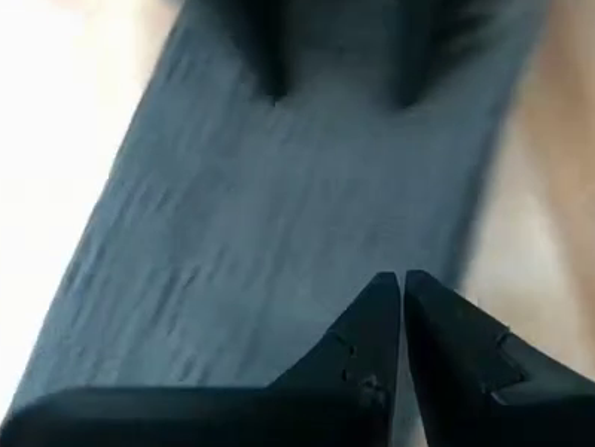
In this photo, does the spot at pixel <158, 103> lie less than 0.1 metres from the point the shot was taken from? No
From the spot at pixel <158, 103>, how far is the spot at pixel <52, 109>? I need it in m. 0.063 metres
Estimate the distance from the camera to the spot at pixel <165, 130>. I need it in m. 0.165 metres
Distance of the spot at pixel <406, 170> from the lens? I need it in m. 0.131 metres
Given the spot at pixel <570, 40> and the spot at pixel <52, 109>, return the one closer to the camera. The spot at pixel <570, 40>
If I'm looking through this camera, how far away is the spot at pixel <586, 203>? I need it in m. 0.116 metres
